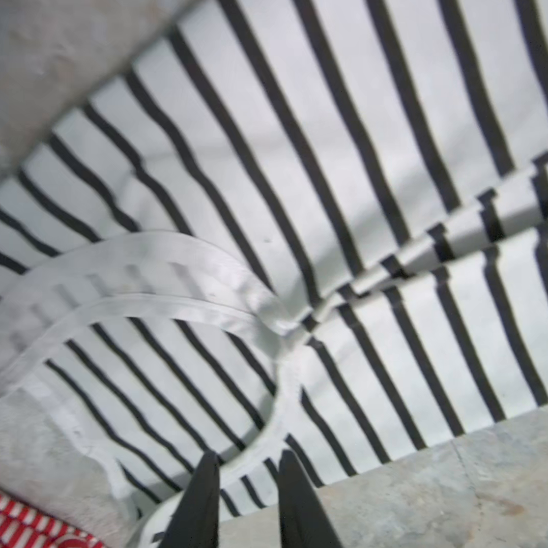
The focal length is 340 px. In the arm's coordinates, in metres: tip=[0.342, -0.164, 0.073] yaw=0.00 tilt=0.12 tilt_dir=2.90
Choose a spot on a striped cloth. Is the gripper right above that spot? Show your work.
Striped cloth: at (380, 218)
Where the gripper would land: (260, 321)
Gap right in the image ~ 0.046 m
Gap up in the image ~ 0.047 m
Image right, in the arm's axes = (cos(yaw), sin(yaw)) = (cos(0.00), sin(0.00)) = (1.000, 0.000)
Image up, in the arm's axes = (-sin(yaw), cos(yaw)) = (0.000, 1.000)
Move = gap right * image right + gap up * image up = 0.046 * (1.000, 0.000) + 0.047 * (0.000, 1.000) = (0.046, 0.047) m
New position = tip + move = (0.342, -0.164) + (0.046, 0.047) = (0.388, -0.117) m
Distance to move = sqrt(0.046**2 + 0.047**2) = 0.066 m
Lined up (within 0.02 m)? 0.066 >= 0.02, so no
